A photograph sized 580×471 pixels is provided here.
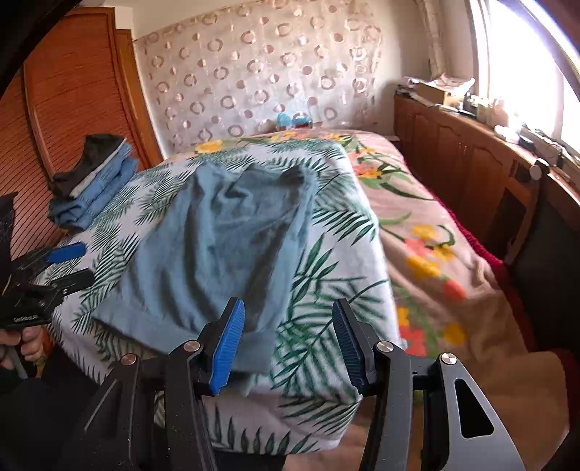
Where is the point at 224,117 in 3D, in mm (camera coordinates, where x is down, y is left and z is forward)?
(-1372, 637, 1989)

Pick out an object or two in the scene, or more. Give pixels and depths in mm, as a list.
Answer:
- palm-leaf sheet (319, 283): 188 mm

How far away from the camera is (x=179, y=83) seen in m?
1.71

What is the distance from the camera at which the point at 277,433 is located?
11.2 centimetres

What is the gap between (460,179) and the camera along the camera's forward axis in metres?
1.12

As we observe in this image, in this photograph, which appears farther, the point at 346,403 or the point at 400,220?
the point at 400,220

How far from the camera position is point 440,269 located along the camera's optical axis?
0.49 meters

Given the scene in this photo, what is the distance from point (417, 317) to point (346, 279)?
355 millimetres

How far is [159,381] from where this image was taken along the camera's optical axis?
0.209 feet

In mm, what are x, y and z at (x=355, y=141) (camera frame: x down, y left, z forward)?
(-664, -402, 1220)

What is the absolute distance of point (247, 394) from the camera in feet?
0.41

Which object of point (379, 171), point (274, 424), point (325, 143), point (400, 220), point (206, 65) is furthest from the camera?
point (206, 65)

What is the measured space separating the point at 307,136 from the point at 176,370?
1524mm

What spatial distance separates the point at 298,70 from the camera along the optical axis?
165.0cm

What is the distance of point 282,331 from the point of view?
159 millimetres

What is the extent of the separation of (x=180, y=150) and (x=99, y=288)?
2547 mm

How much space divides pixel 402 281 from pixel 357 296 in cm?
39.3

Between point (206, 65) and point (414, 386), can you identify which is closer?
point (414, 386)
